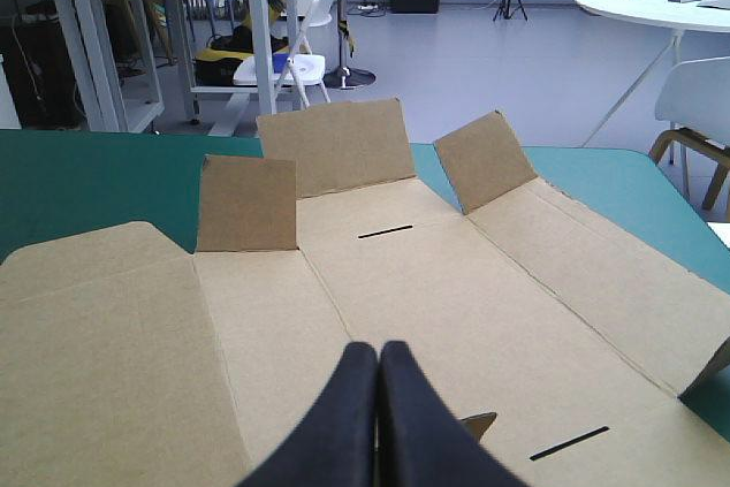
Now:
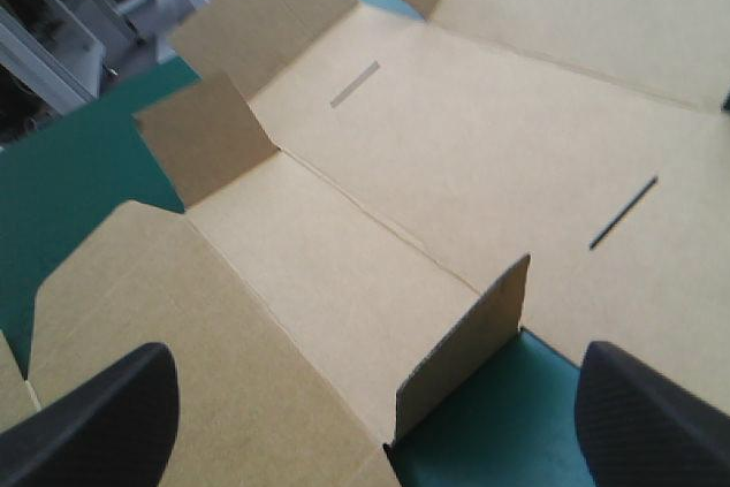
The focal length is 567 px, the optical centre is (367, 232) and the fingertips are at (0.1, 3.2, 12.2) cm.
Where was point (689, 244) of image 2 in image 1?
out of view
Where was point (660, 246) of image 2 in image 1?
[590, 484]
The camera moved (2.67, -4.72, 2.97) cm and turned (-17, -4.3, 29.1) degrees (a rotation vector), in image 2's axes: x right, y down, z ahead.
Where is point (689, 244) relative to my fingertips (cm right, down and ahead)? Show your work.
In image 1: out of view, so can't triangulate
Depth by eye ≈ 31.0 cm
Right of the camera ≈ 17.4 cm
Down from the camera ≈ 0.7 cm
From the fingertips = (right, down, depth) - fingertips = (17.4, 0.7, 31.0) - (0.1, 3.2, 12.2) = (17.3, -2.5, 18.8) cm
Would closing now pinch that exact spot? no
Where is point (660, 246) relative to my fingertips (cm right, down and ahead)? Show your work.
In image 1: (590, 484)
Lens distortion: small
With the camera's turn undone = (590, 484) rotated by (17, 4.3, -29.1) degrees = (679, 169)
Parallax in y = 169 - 246 = -77 px
Pixels from centre = 169 - 232 = -63 px
Depth = (focal length × move down - pixels from centre × move ahead) / parallax = (567 × (-4.72) - (-63) × 2.97) / (-77) = (-2676.24 - (-187.11)) / (-77) = -2489.13 / (-77) = 32.3 cm
Right of the camera ≈ 16.5 cm
Down from the camera ≈ 0.8 cm
From the fingertips = (right, down, depth) - fingertips = (16.5, 0.8, 32.3) - (0.1, 3.2, 12.2) = (16.4, -2.4, 20.1) cm
Would closing now pinch that exact spot? no
